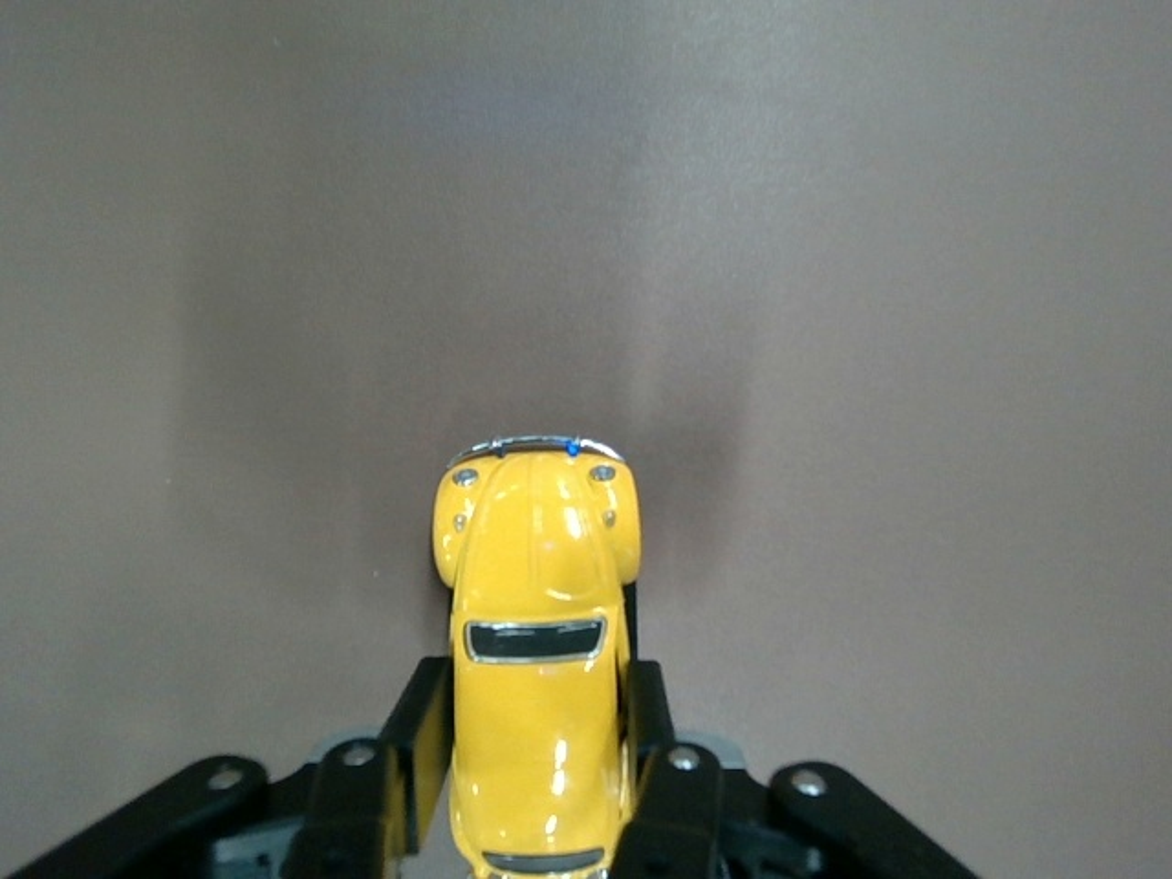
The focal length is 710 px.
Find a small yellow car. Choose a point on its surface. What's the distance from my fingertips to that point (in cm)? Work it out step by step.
Where the fingertips would meet: at (543, 700), depth ≈ 16.4 cm
Small yellow car: at (535, 526), depth ≈ 14.8 cm
Forward = object depth − fingertip depth = 14.8 − 16.4 = -1.6 cm
Right of the fingertips ≈ -0.1 cm
Down from the fingertips ≈ -4.2 cm
Straight-line distance = √(forward² + right² + down²) = √((-1.6)² + (-0.1)² + (-4.2)²) = 4.5 cm
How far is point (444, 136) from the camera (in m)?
0.170
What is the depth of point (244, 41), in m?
0.168
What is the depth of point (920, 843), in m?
0.096
